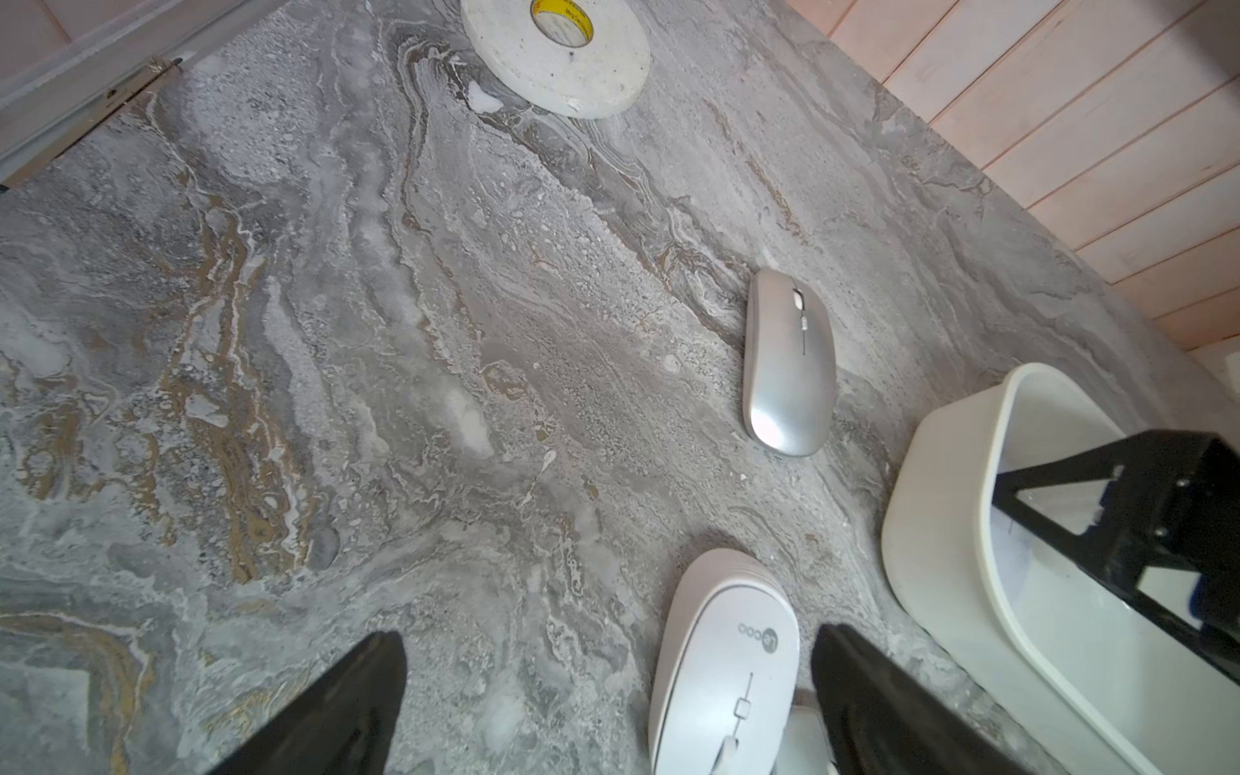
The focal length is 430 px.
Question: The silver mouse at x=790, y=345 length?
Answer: Around 10.1 cm, longest side.

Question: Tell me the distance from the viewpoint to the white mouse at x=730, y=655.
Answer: Maybe 17.6 cm.

